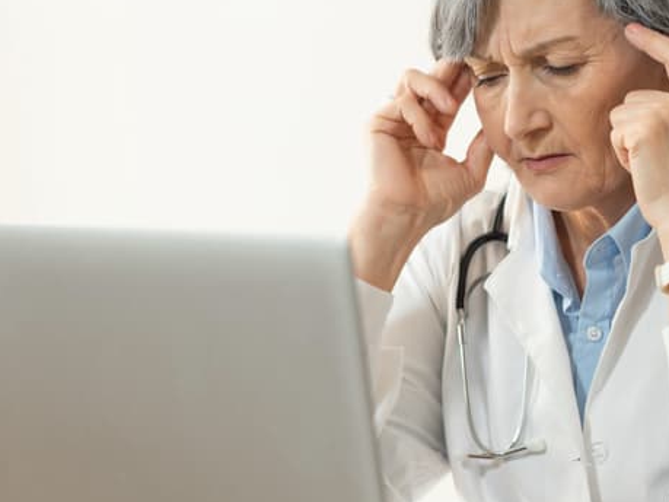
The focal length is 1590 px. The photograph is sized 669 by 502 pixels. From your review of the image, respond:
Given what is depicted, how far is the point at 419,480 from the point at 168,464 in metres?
0.69

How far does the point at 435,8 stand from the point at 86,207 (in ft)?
6.48

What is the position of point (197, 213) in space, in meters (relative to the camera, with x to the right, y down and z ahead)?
(-0.29, -0.08, 3.46)

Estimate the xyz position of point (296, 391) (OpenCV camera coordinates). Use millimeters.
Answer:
(-22, 84, 956)

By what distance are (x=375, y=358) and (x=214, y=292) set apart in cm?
63

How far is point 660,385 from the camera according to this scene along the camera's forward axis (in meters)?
1.56

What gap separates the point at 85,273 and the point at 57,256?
0.02 meters

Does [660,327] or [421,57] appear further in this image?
[421,57]

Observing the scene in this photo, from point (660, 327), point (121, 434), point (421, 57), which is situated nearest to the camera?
point (121, 434)

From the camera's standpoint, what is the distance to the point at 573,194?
1613 millimetres

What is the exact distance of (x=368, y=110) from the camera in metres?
3.31

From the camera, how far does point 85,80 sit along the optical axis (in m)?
3.56

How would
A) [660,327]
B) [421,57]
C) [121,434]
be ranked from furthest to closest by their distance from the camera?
[421,57]
[660,327]
[121,434]

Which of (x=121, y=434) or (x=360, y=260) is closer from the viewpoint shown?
(x=121, y=434)

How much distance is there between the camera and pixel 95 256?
1018mm

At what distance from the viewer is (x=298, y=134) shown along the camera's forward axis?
335cm

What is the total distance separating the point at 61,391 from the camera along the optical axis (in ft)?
3.47

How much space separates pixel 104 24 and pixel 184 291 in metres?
2.63

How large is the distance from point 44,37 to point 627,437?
7.68ft

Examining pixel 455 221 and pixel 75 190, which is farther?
pixel 75 190

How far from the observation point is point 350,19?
3285mm

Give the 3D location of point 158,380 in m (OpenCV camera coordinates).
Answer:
(-0.11, 0.08, 1.01)

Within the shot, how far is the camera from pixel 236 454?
99 cm
